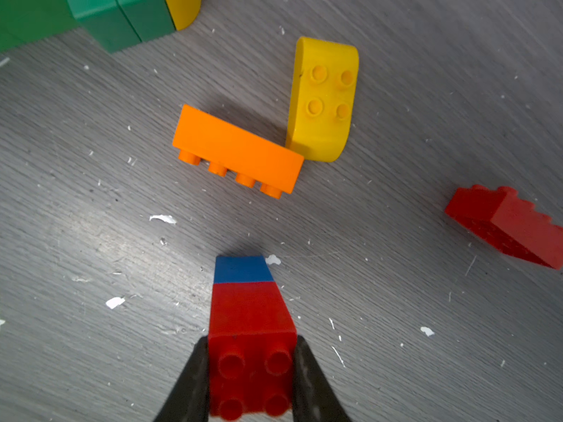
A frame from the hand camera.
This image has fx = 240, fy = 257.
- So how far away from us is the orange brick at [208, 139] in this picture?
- about 11.0 centimetres
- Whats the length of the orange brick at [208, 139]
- about 6.0 centimetres
